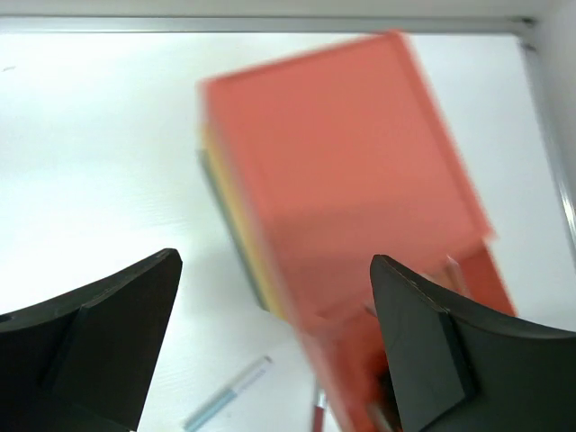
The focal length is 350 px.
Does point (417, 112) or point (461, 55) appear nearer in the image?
point (417, 112)

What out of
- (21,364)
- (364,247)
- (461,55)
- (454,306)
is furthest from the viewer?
(461,55)

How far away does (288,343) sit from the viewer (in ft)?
1.518

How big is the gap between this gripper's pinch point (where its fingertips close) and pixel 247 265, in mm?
321

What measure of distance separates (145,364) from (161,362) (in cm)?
34.6

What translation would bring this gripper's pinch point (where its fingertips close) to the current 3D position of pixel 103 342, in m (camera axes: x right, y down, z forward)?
(-0.042, 0.016, -0.058)

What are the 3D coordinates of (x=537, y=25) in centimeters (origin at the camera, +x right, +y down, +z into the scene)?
(48.6, -37.7, 68.2)

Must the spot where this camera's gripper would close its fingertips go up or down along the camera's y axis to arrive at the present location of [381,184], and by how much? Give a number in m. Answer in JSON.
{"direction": "up", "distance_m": 0.044}

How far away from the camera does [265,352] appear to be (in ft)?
1.489

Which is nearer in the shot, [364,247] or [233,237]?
[364,247]

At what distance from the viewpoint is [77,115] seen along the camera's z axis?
0.439m

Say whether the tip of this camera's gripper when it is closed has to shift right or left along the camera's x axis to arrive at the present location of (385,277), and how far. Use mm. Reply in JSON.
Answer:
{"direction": "right", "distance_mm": 41}

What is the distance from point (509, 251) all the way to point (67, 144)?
66.5cm

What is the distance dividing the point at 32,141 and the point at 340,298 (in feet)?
1.350

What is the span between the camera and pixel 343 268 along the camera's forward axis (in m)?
0.265

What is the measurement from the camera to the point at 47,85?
1.426 ft

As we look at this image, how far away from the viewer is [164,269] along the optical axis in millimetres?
134

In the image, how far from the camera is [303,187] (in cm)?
26.6

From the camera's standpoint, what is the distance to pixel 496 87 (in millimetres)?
613

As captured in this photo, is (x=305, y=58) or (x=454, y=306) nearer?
(x=454, y=306)

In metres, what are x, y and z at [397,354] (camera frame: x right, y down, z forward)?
(0.035, 0.044, 0.114)

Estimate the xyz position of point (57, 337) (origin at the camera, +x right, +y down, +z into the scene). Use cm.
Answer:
(-4.8, 2.5, 7.3)

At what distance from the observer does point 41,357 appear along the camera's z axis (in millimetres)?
69

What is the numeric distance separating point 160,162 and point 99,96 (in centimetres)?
11.4

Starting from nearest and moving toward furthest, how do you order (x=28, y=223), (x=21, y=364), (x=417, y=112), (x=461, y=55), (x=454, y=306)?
1. (x=21, y=364)
2. (x=454, y=306)
3. (x=417, y=112)
4. (x=28, y=223)
5. (x=461, y=55)

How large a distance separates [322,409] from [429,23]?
0.628m

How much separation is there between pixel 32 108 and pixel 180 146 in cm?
17.9
